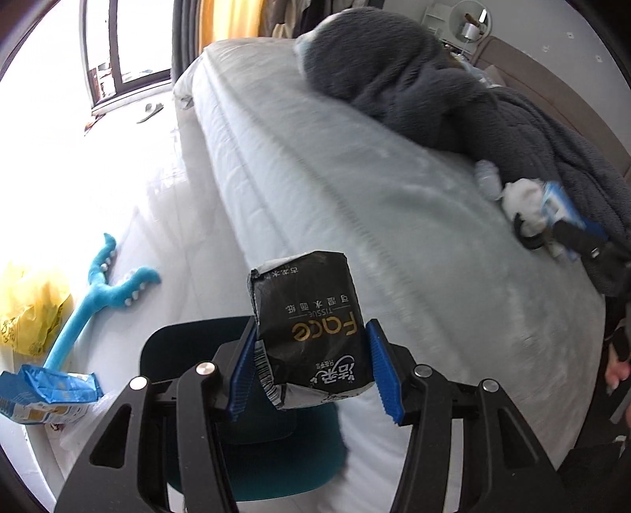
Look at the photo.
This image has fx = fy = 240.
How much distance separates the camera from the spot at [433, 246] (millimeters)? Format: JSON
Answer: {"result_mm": 162}
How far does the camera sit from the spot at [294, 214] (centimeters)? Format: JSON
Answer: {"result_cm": 21.4}
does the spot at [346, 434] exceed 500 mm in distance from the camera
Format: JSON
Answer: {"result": false}
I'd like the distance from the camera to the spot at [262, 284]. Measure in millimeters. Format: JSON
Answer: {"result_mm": 113}
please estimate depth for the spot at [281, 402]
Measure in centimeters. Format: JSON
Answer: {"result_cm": 9.5}
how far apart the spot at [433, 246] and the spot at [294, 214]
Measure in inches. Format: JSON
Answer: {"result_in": 4.8}
